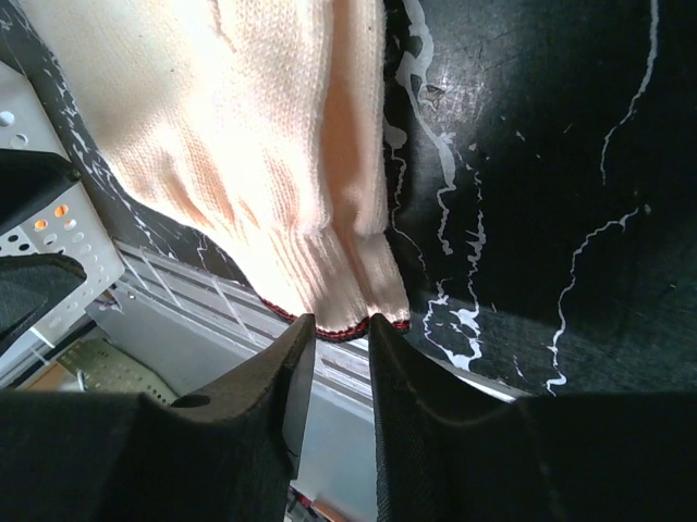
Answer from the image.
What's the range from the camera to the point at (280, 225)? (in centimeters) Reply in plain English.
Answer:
The photo places the point at (280, 225) at a depth of 12.7 cm.
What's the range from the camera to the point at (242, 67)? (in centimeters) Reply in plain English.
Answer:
The photo places the point at (242, 67) at a depth of 10.0 cm.
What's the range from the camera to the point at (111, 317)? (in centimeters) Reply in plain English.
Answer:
The photo places the point at (111, 317) at a depth of 60.8 cm.
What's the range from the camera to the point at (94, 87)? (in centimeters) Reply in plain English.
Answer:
The photo places the point at (94, 87) at a depth of 14.2 cm.
